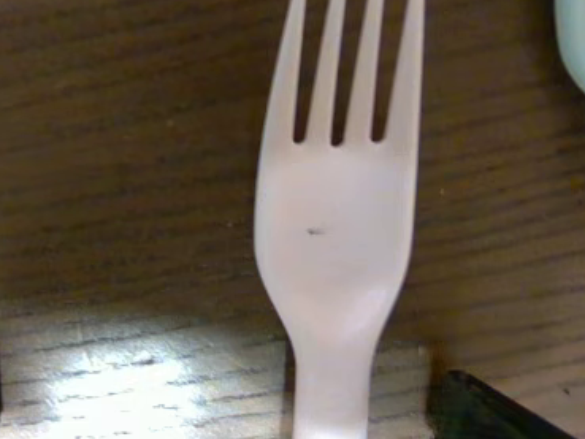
Question: What's the 3D distance the spot at (94,227) to the spot at (457,241)?
Answer: Approximately 62 millimeters.

Question: Please tell me the depth of the spot at (233,397) as seen from the camera.
Answer: Approximately 96 millimeters.

Question: Please report the distance between the lens and the spot at (279,221).
Answer: Approximately 88 millimeters.

